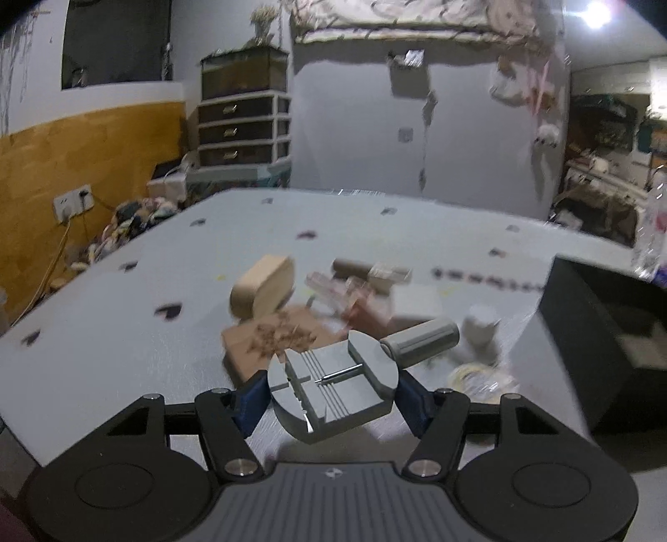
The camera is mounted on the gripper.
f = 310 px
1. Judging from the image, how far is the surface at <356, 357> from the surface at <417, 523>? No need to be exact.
10 cm
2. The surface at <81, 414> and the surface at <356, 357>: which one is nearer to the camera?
the surface at <356, 357>
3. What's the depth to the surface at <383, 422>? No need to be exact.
19 cm
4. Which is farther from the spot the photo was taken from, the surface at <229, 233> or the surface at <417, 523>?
the surface at <229, 233>
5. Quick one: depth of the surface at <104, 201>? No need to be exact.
87 cm
